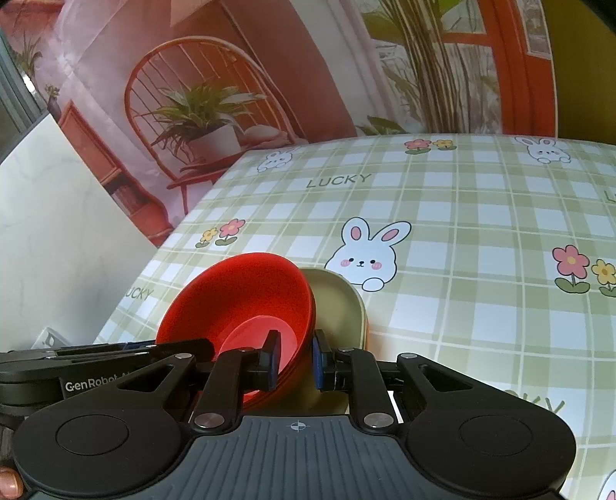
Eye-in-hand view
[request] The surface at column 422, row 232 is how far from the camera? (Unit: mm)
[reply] 268 mm
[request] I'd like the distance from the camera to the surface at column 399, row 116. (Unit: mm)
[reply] 454 mm
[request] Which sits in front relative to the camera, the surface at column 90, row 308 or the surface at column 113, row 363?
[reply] The surface at column 113, row 363
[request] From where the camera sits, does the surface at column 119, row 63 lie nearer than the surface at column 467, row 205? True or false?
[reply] False
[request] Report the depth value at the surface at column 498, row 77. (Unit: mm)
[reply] 289 mm
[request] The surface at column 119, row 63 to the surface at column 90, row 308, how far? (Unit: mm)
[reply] 1019 mm
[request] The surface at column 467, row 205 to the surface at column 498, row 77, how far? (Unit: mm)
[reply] 270 mm
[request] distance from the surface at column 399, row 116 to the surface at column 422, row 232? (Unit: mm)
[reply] 316 mm
